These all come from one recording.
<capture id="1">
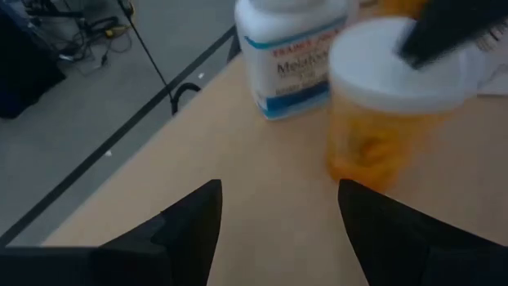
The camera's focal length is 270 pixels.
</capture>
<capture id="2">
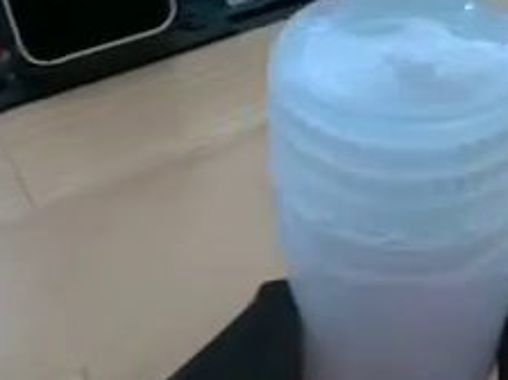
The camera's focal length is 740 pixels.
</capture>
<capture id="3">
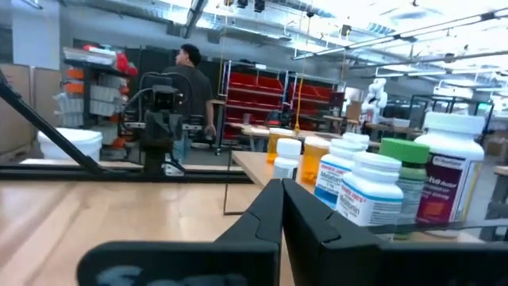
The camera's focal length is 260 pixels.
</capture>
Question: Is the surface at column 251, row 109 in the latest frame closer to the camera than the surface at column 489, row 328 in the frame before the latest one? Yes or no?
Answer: no

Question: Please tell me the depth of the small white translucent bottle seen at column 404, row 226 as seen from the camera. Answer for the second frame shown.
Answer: 8.1 centimeters

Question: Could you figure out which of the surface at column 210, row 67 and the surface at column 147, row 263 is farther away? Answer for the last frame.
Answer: the surface at column 210, row 67

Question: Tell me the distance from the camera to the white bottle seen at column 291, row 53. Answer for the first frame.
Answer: 12.0 centimeters

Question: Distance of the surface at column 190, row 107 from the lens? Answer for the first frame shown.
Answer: 15.8 centimeters

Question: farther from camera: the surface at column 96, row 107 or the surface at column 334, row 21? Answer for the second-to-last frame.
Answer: the surface at column 96, row 107

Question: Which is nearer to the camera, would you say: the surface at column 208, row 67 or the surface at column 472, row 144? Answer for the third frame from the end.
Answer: the surface at column 472, row 144

